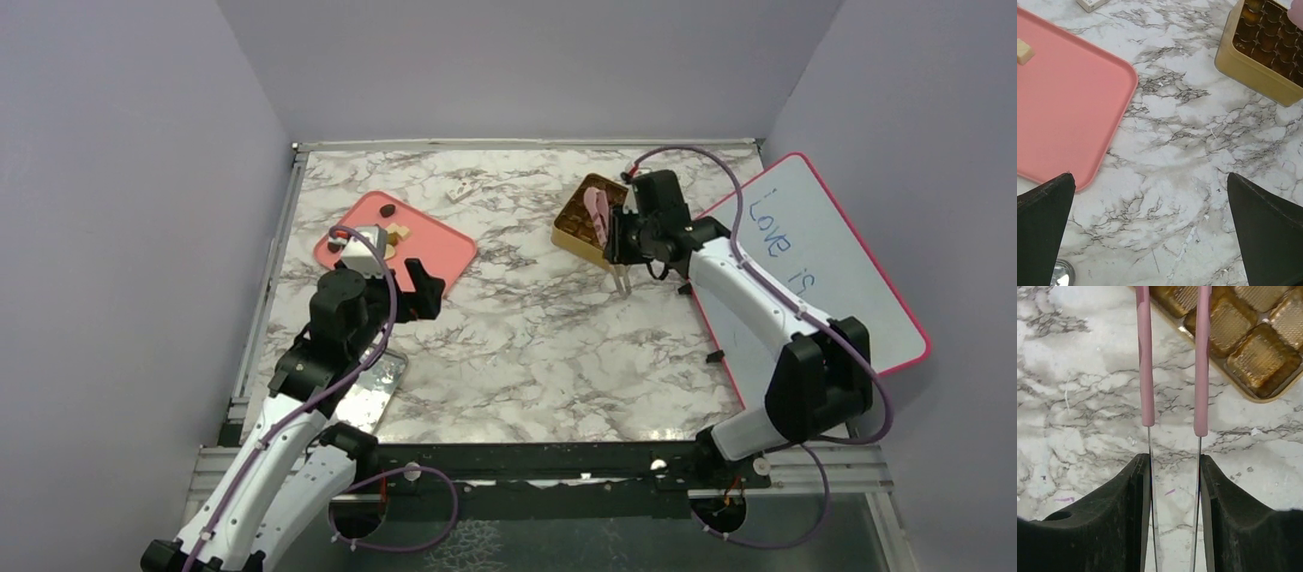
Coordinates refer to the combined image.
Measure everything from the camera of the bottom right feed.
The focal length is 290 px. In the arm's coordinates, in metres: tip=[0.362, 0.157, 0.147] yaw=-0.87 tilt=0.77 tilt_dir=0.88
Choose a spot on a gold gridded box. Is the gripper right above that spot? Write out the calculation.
Gold gridded box: at (1261, 356)
Where the gripper would land: (1205, 426)
Gap right in the image ~ 0.051 m
Gap up in the image ~ 0.065 m
Image right, in the arm's axes = (cos(yaw), sin(yaw)) = (cos(-0.87), sin(-0.87)) = (0.645, -0.764)
Image up, in the arm's axes = (-sin(yaw), cos(yaw)) = (0.764, 0.645)
Move = gap right * image right + gap up * image up = 0.051 * (0.645, -0.764) + 0.065 * (0.764, 0.645) = (0.083, 0.003) m
Target = tip + move = (0.362, 0.157) + (0.083, 0.003) = (0.445, 0.160) m
Length of the move = sqrt(0.083**2 + 0.003**2) = 0.083 m
Lined up (within 0.02 m)? 0.083 >= 0.02, so no
